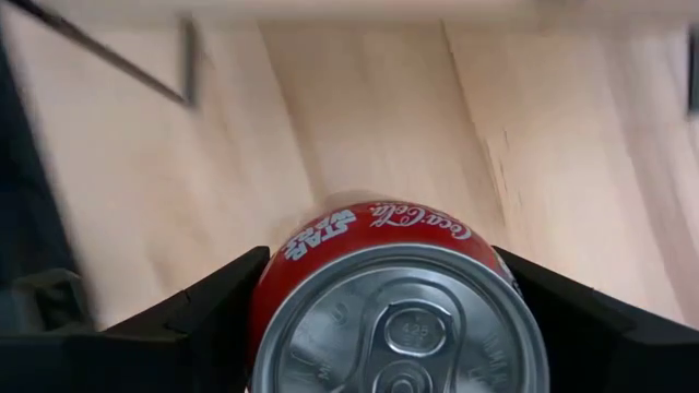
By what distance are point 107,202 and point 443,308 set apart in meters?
0.296

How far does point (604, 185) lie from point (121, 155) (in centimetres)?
38.5

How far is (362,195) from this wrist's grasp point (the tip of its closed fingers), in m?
0.171

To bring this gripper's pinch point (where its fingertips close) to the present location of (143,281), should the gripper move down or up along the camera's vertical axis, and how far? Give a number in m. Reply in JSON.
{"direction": "down", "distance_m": 0.048}

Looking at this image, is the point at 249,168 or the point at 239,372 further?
the point at 249,168

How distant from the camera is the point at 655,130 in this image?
27.8 cm

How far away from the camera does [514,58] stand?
0.279 m

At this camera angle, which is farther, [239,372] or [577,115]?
[577,115]

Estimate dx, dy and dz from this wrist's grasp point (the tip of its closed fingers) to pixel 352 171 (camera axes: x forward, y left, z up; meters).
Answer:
(0.169, 0.007, 0.039)

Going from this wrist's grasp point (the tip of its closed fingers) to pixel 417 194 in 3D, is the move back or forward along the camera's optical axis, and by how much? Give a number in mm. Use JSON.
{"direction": "forward", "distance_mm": 169}

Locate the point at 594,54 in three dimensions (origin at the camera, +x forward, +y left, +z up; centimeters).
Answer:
(27.8, -19.7, 11.5)

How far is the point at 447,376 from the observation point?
0.073 m

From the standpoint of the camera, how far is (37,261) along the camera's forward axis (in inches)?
10.09

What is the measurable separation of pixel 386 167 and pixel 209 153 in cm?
14.0

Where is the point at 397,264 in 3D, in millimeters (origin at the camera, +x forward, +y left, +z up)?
(71, -10, -14)

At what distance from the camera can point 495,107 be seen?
27.9 cm

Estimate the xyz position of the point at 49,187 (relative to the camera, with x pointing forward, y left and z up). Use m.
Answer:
(0.278, 0.237, 0.008)

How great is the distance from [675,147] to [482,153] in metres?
0.154

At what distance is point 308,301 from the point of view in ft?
0.232

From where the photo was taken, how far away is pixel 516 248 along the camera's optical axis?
27.8 centimetres

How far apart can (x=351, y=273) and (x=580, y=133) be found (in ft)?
0.936

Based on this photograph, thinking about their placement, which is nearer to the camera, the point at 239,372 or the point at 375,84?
the point at 239,372

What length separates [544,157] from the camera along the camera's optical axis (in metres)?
0.278

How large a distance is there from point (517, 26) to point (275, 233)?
9.93 inches

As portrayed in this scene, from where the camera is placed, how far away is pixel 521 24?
10.97 inches
